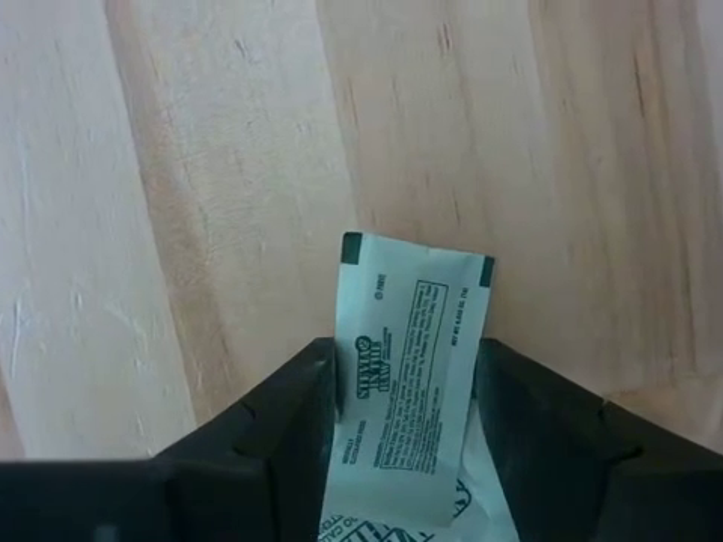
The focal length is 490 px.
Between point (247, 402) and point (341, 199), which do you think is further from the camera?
point (341, 199)

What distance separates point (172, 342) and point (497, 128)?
85 millimetres

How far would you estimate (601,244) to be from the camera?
0.103m

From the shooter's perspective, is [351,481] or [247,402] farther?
[351,481]

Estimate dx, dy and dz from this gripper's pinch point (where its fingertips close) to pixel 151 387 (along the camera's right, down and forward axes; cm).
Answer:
(-5.9, 0.7, 0.3)

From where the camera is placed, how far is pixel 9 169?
0.357ft

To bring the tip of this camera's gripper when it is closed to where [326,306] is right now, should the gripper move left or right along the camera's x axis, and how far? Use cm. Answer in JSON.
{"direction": "left", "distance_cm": 1.8}

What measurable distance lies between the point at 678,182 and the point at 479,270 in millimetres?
45

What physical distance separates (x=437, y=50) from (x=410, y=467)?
89 millimetres

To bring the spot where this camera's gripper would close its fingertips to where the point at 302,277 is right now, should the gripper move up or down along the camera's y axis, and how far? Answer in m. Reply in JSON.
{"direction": "up", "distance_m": 0.019}

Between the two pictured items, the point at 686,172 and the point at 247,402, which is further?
the point at 686,172

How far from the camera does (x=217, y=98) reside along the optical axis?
4.12 inches

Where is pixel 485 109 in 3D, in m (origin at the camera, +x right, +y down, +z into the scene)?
(0.026, -0.034, 0.102)

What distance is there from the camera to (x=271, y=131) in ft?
0.343

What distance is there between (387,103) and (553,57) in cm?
3.5

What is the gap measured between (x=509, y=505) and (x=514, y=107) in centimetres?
7.8

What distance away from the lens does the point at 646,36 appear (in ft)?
0.322

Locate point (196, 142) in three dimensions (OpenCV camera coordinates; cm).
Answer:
(-3.6, -2.8, 10.6)

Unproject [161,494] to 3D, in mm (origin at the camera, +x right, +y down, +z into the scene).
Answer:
(-14, 16, 35)

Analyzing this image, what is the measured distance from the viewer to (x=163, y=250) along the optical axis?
109 millimetres

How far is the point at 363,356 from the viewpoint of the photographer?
0.340ft

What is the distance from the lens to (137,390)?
11.2 cm

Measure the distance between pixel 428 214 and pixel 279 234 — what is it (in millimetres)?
33

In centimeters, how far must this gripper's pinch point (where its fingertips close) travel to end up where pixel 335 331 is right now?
1.9

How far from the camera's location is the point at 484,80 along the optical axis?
0.101 metres
